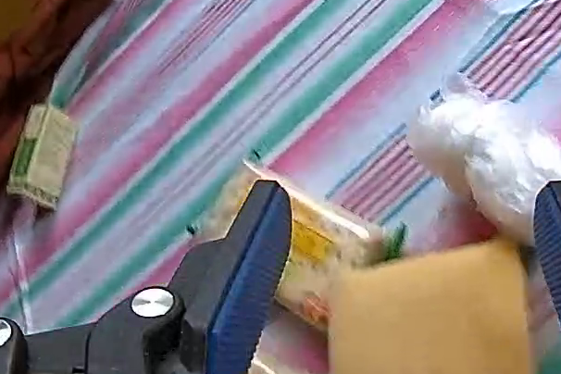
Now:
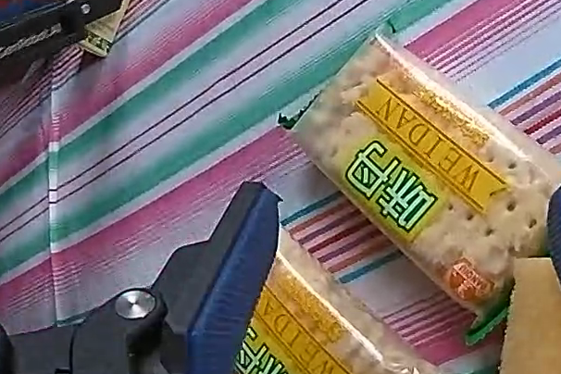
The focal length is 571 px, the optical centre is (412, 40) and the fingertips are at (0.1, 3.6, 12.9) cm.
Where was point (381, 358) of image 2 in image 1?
out of view
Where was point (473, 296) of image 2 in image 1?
[323, 319]
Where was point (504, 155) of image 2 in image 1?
[332, 225]
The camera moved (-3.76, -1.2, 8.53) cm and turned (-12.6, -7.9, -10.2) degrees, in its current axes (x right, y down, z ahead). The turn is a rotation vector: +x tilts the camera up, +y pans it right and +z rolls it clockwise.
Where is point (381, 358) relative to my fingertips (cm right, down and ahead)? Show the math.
Match in image 1: out of view, so can't triangulate
Depth ≈ 14.9 cm
Right of the camera ≈ -0.9 cm
Down from the camera ≈ 9.4 cm
From the fingertips = (right, down, depth) − fingertips = (-0.9, 9.4, 14.9) − (0.1, 3.6, 12.9) = (-1.0, 5.8, 2.0) cm
If I closed now, would that point be between the fingertips? no
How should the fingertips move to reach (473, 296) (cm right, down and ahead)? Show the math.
Match in image 1: (323, 319)
Lens distortion: too large to triangulate
Depth ≈ 14.7 cm
Right of the camera ≈ 1.7 cm
Down from the camera ≈ 7.1 cm
From the fingertips = (right, down, depth) − fingertips = (1.7, 7.1, 14.7) − (0.1, 3.6, 12.9) = (1.6, 3.5, 1.8) cm
If I closed now, would that point be between the fingertips? no
